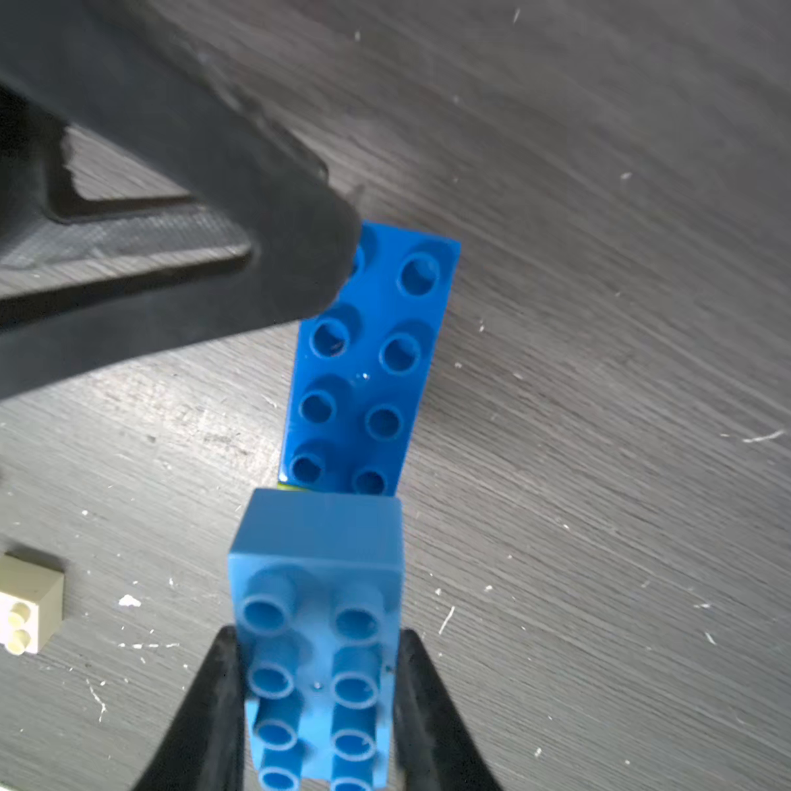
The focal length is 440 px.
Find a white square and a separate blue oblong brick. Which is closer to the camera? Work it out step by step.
White square: pixel (15, 605), depth ≈ 19.9 cm
Separate blue oblong brick: pixel (366, 347), depth ≈ 9.6 cm
Depths: 9.6 < 19.9
Answer: separate blue oblong brick
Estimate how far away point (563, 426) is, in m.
0.162
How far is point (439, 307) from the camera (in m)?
0.092
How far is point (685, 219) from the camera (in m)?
0.135
